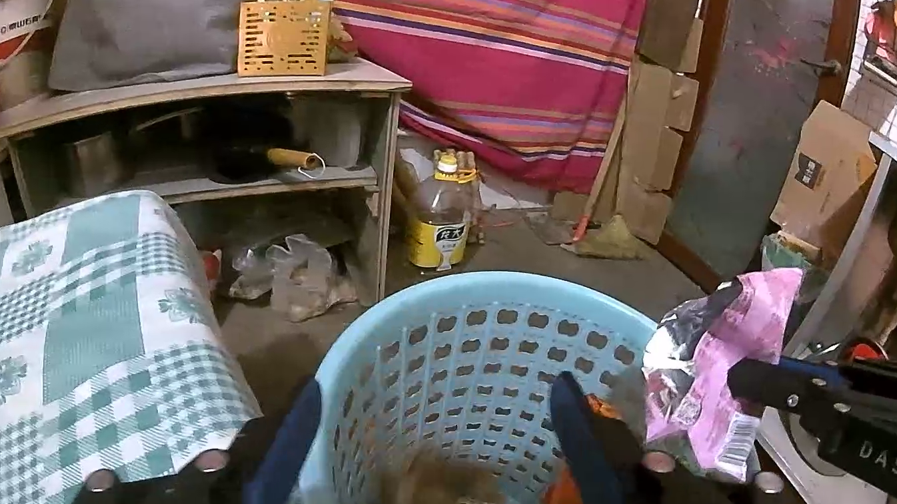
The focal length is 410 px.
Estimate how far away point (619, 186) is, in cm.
144.2
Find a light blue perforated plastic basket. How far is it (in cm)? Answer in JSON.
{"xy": [450, 365], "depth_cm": 29.2}
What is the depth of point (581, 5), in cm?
101.7
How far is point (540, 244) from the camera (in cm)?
141.1
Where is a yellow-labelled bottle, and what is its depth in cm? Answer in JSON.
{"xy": [439, 221], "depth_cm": 104.0}
